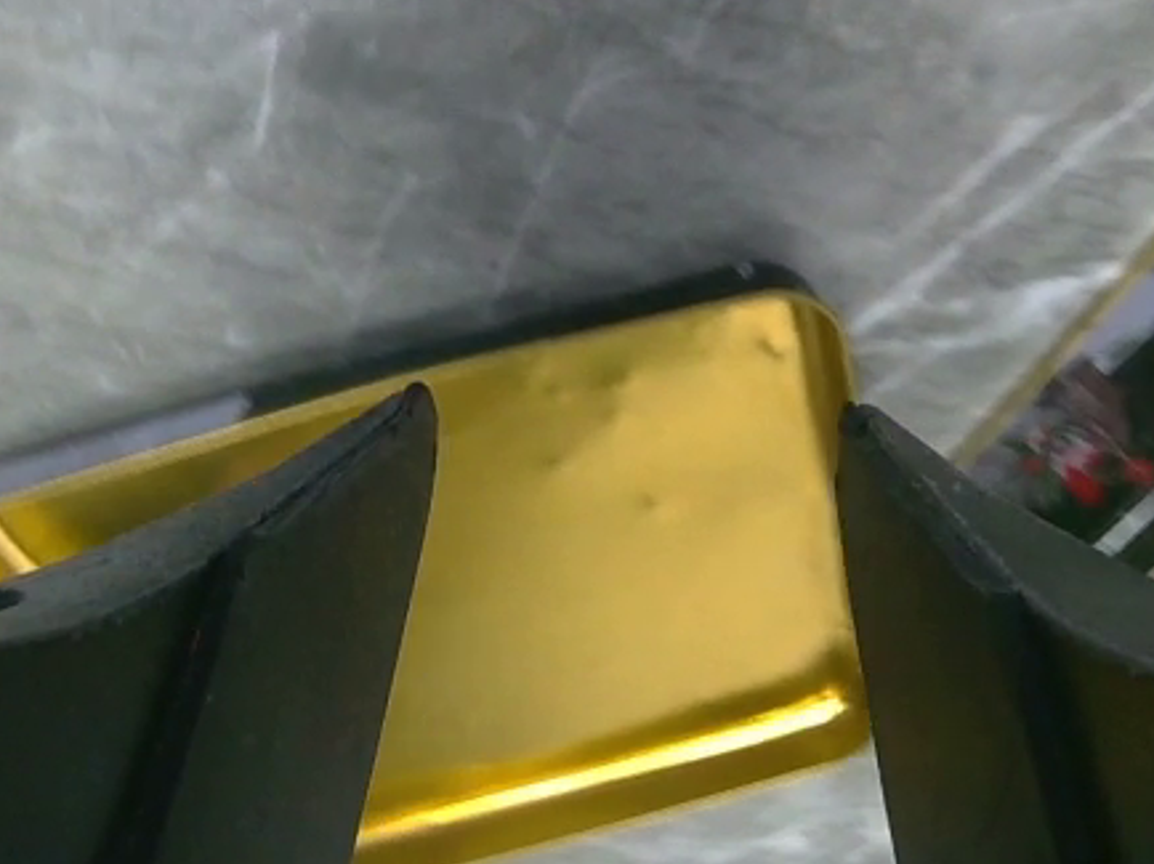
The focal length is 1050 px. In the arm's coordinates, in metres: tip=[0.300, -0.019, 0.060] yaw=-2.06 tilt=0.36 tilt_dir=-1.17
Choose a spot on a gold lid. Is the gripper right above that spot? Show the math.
Gold lid: at (575, 559)
Spot straight below the gripper: (579, 235)
Error right in the image ≈ -0.004 m
Error up in the image ≈ -0.090 m
Image right, in the arm's axes = (cos(yaw), sin(yaw)) = (cos(-2.06), sin(-2.06)) = (-0.470, -0.883)
Image up, in the arm's axes = (-sin(yaw), cos(yaw)) = (0.883, -0.470)
Move = error right × image right + error up × image up = -0.004 × (-0.470, -0.883) + (-0.090) × (0.883, -0.470) = (-0.078, 0.046) m
Target = tip + move = (0.300, -0.019) + (-0.078, 0.046) = (0.222, 0.027) m
Length of the move = √((-0.078)² + 0.046²) = 0.091 m
Lined up (within 0.02 m)? 0.091 ≥ 0.02, so no
